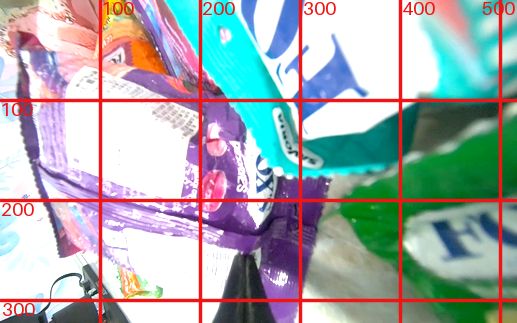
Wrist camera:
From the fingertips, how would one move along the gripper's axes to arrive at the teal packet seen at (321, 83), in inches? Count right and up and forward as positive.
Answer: 0.7, 3.3, -0.8
